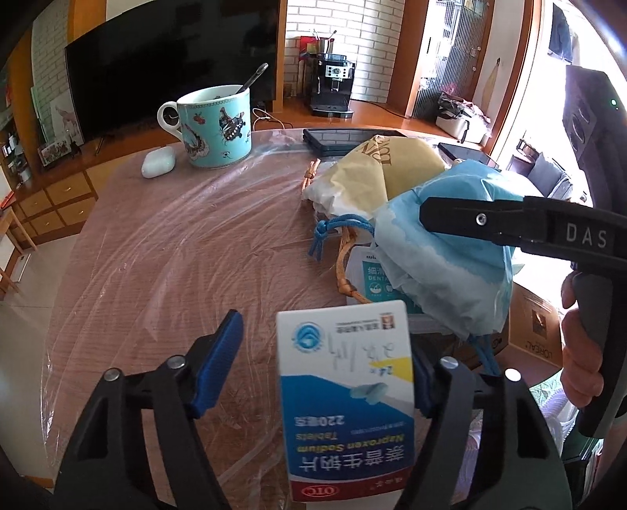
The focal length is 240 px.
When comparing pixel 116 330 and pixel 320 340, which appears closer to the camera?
pixel 320 340

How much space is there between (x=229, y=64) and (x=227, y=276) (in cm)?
126.5

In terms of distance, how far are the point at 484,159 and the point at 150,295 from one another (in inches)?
21.21

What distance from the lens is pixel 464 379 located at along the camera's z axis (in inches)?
2.37

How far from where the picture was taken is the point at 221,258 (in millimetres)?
168

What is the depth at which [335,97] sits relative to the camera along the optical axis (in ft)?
3.559

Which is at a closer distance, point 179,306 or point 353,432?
point 353,432

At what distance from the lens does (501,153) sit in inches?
47.91

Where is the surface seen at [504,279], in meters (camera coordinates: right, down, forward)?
(0.091, 0.011, 0.086)

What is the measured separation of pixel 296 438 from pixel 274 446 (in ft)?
0.169

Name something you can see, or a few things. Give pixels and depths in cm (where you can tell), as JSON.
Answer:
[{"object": "spoon", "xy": [255, 76], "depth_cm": 19.0}, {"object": "white earbud case", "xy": [158, 162], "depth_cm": 22.7}, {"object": "plastic-covered wooden table", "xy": [176, 251], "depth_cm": 16.7}, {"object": "cardboard box", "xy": [537, 334]}]

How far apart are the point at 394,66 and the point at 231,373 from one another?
1.929m

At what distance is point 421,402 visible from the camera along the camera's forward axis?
6.2 centimetres

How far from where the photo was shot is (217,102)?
0.187 metres

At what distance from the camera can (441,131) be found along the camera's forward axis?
1272 mm

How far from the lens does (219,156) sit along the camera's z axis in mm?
234

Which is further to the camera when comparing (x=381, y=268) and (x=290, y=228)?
(x=290, y=228)

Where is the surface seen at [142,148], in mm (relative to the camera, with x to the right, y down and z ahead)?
(-834, -532, 892)
